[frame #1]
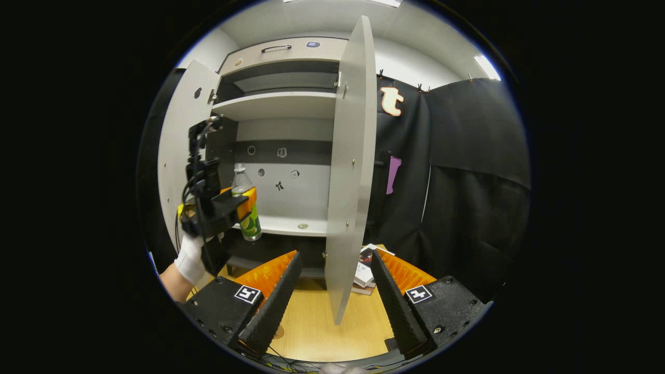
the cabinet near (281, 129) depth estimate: 56.4 centimeters.
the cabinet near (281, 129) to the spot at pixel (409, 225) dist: 117.3 centimeters.
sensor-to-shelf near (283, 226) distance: 47.3 centimeters.
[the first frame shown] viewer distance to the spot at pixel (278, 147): 58.8 centimeters.
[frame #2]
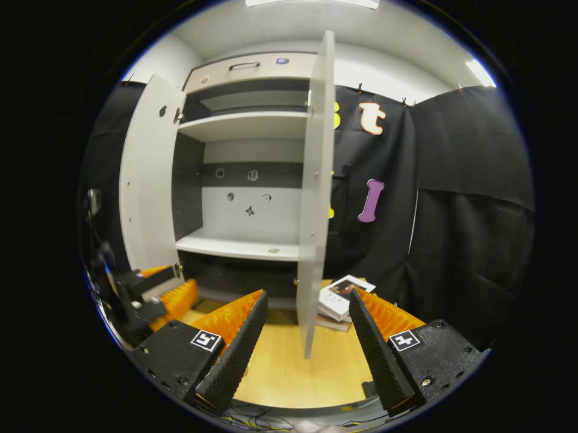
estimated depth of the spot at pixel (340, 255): 110.3 centimeters.
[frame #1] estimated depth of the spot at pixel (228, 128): 47.6 centimeters.
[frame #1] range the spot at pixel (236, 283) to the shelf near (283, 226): 41.4 centimeters.
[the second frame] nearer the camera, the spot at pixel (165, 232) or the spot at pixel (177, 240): The spot at pixel (165, 232).
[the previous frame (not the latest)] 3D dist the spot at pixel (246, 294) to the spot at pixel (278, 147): 63.3 centimeters.
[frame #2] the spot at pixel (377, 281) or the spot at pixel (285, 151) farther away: The spot at pixel (377, 281).
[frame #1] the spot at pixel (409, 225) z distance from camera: 116.0 centimeters.
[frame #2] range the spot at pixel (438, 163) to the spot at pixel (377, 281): 103.0 centimeters.
